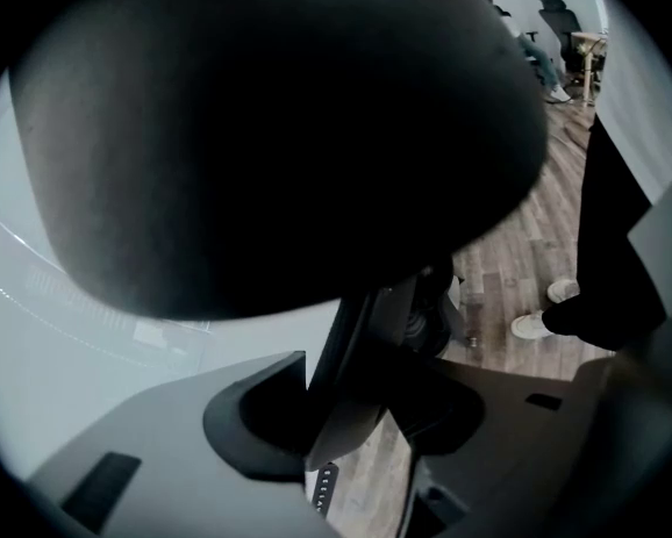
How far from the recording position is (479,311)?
764 mm

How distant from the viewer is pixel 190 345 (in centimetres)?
52.1

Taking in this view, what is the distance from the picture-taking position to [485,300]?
0.76m

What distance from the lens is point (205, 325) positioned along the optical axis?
0.58 m

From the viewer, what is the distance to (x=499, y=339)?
2.107 ft

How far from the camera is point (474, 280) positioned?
2.760 ft

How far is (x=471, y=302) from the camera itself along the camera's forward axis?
812mm

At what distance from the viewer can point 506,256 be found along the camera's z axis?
29.70 inches

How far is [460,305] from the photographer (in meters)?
0.85
